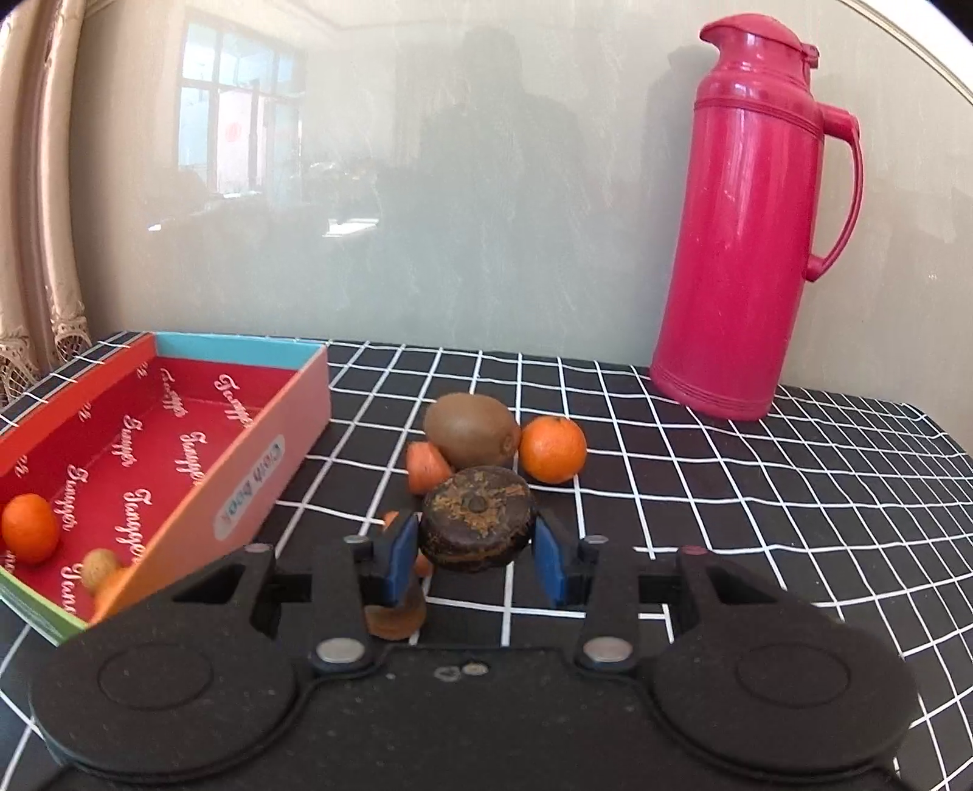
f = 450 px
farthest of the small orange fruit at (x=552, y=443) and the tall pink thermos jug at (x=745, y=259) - The tall pink thermos jug.
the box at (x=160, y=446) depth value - 0.266 m.
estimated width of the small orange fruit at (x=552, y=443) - 0.041 m.
